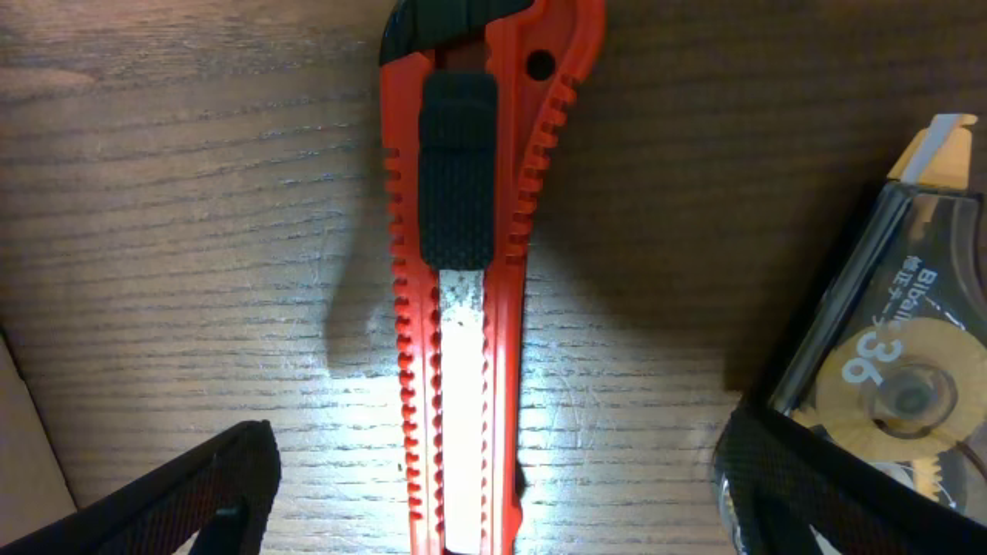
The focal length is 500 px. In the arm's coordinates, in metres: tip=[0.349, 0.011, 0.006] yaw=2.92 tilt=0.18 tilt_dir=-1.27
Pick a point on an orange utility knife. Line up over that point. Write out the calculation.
Orange utility knife: pixel (488, 60)
Where the gripper would land: (493, 422)
Gap right in the picture ~ -0.001 m
Gap up in the picture ~ 0.072 m
Picture right, in the arm's axes = (cos(yaw), sin(yaw)) = (cos(2.92), sin(2.92)) = (-0.976, 0.220)
Picture up, in the arm's axes = (-sin(yaw), cos(yaw)) = (-0.220, -0.976)
Move = gap right * picture right + gap up * picture up = -0.001 * (-0.976, 0.220) + 0.072 * (-0.220, -0.976) = (-0.015, -0.070) m
Goal = tip + move = (0.349, 0.011) + (-0.015, -0.070) = (0.334, -0.059) m
Length of the move = sqrt((-0.015)**2 + (-0.070)**2) = 0.072 m
Lined up before moving (within 0.02 m)? 0.072 >= 0.02, so no
